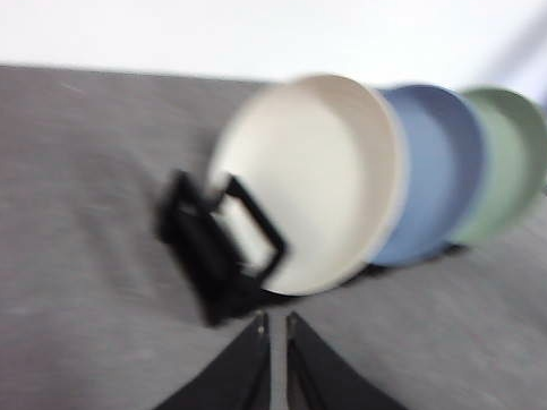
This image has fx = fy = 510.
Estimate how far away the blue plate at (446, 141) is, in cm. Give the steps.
True size ≈ 17.9 cm
Opposite edges: (425, 257), (436, 87)
Size in pixels = √((436 − 425)² + (257 − 87)²) = 170 px
Distance from the camera = focal length × true size ÷ size in pixels = 510 × 17.9 ÷ 170 = 53.7 cm
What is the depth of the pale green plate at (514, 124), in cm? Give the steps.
True size ≈ 17.3 cm
Opposite edges: (499, 231), (511, 92)
Size in pixels = √((511 − 499)² + (231 − 92)²) = 140 px
Distance from the camera = focal length × true size ÷ size in pixels = 510 × 17.3 ÷ 140 = 63.0 cm
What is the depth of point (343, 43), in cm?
87.4
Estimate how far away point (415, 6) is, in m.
0.89
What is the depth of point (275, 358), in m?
0.44
